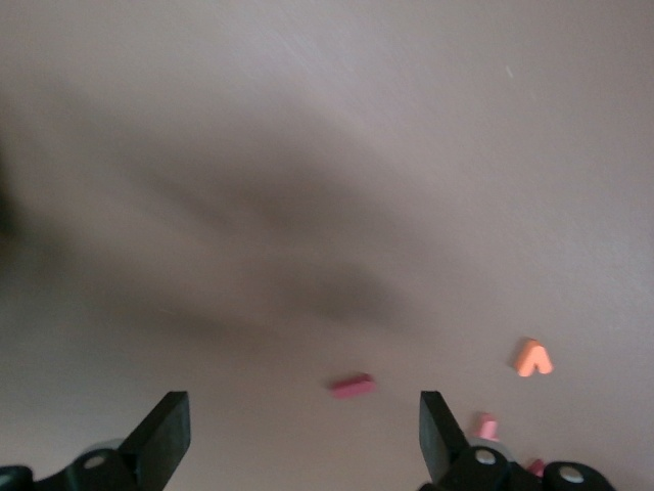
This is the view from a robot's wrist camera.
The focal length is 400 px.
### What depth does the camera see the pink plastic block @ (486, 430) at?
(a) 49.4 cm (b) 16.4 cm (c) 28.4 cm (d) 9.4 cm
(c)

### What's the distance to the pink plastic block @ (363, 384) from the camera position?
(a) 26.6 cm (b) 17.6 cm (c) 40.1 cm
(a)

